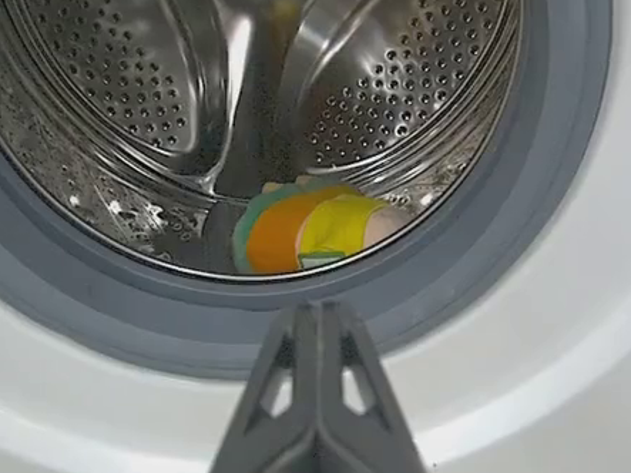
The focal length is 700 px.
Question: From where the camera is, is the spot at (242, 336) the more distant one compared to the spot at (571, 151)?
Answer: yes

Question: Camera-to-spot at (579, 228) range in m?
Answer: 0.36 metres

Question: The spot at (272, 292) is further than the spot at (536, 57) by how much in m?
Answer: 0.13 metres

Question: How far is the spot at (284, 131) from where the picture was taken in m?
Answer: 0.74 metres

